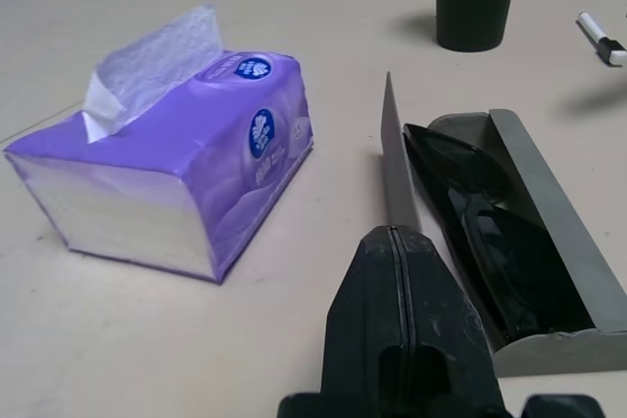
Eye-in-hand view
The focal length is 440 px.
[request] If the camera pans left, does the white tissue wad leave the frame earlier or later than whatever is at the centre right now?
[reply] Later.
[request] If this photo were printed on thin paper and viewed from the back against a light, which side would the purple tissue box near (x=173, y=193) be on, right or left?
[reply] Right.
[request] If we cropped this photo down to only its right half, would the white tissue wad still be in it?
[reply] No.
